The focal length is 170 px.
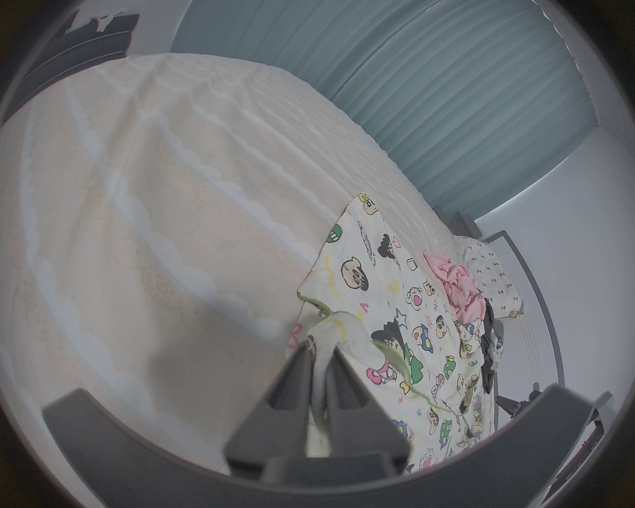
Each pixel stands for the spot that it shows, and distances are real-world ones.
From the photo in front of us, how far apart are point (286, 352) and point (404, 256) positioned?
10.20 inches

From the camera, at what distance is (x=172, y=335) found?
0.225ft

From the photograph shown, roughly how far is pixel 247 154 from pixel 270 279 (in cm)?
14.4

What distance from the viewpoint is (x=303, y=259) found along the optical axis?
5.89 inches

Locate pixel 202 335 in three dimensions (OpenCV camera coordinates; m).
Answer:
(-0.064, 0.046, 0.079)

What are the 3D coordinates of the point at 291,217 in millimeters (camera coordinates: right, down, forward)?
(-25, -35, 164)

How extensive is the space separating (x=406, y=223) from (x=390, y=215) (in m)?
0.089

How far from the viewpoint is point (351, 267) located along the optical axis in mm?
174

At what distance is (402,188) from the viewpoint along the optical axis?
64.1cm

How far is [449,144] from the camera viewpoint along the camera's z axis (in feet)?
3.072

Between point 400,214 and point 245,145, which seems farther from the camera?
point 400,214

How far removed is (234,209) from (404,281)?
0.251 meters

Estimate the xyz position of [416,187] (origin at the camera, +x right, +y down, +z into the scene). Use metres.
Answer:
(0.841, -0.561, 1.263)

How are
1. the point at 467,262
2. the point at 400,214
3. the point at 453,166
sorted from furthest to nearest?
the point at 453,166 → the point at 467,262 → the point at 400,214

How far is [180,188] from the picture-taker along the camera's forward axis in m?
0.104

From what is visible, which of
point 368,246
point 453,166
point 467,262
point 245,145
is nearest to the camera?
point 245,145

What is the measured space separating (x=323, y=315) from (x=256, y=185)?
13.5cm

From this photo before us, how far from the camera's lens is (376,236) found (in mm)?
250

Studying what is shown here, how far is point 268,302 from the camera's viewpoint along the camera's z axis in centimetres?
11.3

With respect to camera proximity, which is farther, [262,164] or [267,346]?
[262,164]

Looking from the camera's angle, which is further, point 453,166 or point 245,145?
point 453,166

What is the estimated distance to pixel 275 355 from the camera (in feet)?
0.318

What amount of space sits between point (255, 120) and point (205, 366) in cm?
30.4
